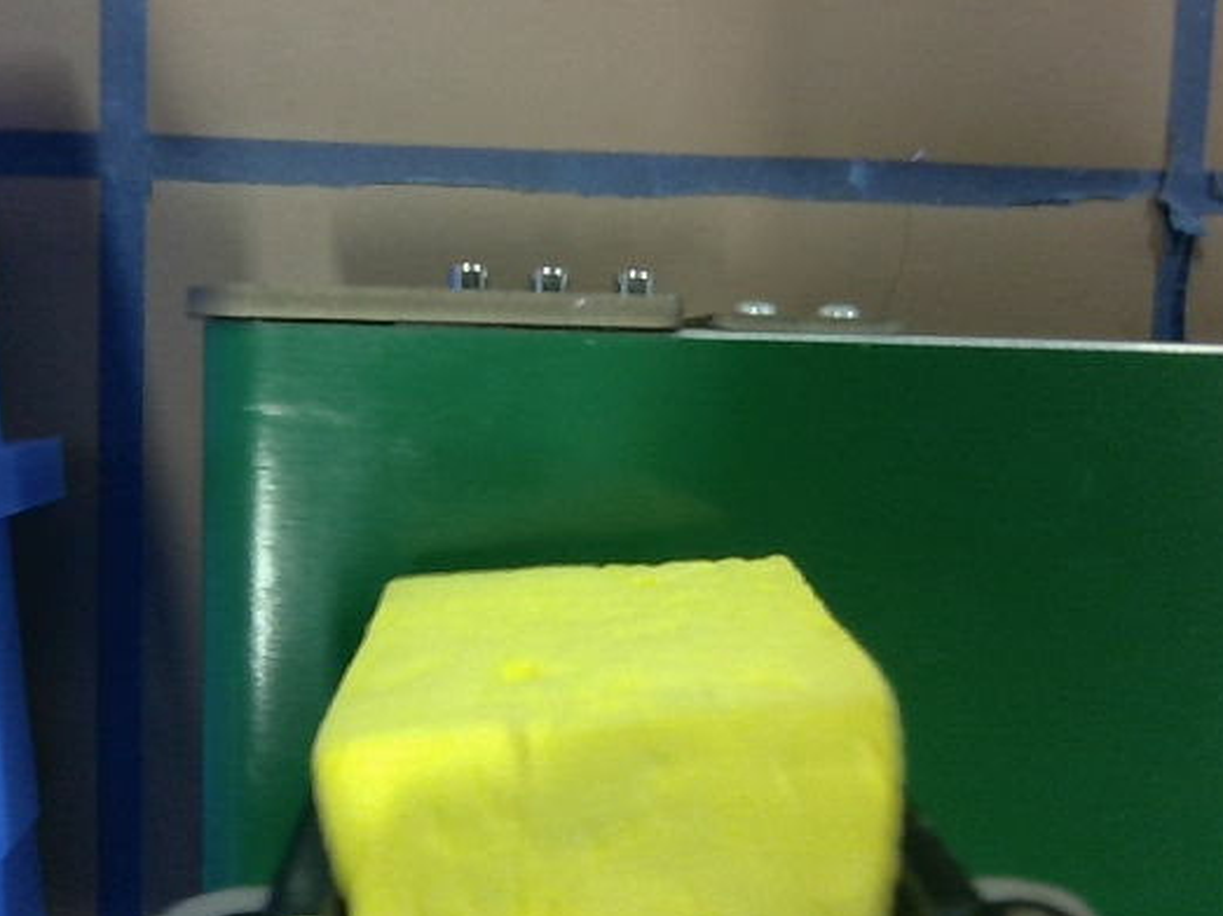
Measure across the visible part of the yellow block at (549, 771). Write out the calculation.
Physical span ≈ 6.8 cm
Endpoints: (312, 771), (903, 771)
Apparent span = 903 − 312 = 591 px
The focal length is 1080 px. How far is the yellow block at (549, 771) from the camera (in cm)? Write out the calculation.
Depth = focal length × physical span ÷ apparent span = 1080 × 6.8 ÷ 591 = 12.4 cm
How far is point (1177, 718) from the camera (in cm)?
19.1
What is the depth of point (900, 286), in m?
0.248
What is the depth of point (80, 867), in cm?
24.9
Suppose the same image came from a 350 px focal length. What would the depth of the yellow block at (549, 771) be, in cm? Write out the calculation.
Depth = focal length × physical span ÷ apparent span = 350 × 6.8 ÷ 591 = 4.0 cm
